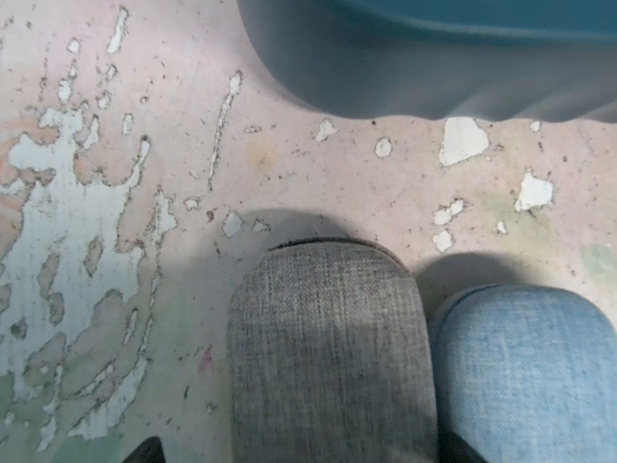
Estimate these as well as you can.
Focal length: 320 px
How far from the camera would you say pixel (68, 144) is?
4.5 inches.

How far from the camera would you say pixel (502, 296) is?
4.0 inches.

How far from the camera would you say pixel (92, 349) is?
4.3 inches.

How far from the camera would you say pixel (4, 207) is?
4.3 inches.

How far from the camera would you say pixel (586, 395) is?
3.6 inches.

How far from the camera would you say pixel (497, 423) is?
3.5 inches.

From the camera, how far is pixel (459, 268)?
4.8 inches.

